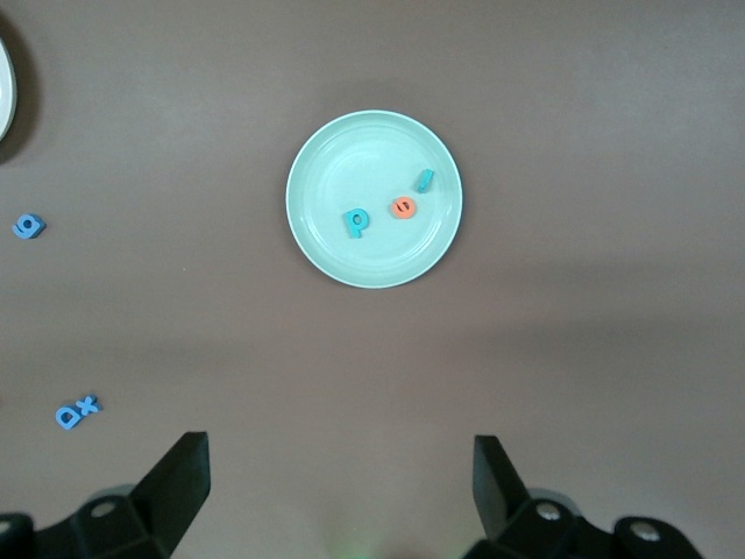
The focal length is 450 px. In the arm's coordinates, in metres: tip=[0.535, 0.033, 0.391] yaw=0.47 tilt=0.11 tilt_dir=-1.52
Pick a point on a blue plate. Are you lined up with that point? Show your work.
Blue plate: pixel (370, 157)
Spot straight below the gripper: (377, 262)
Gap right in the picture ~ -0.006 m
Gap up in the picture ~ 0.122 m
Picture right, in the arm's axes = (cos(yaw), sin(yaw)) = (cos(0.47), sin(0.47)) = (0.892, 0.453)
Picture up, in the arm's axes = (-sin(yaw), cos(yaw)) = (-0.453, 0.892)
Move = gap right * picture right + gap up * picture up = -0.006 * (0.892, 0.453) + 0.122 * (-0.453, 0.892) = (-0.061, 0.106) m
Goal = tip + move = (0.535, 0.033) + (-0.061, 0.106) = (0.474, 0.139) m
Length of the move = sqrt((-0.061)**2 + 0.106**2) = 0.122 m
Lined up (within 0.02 m)? 0.122 >= 0.02, so no
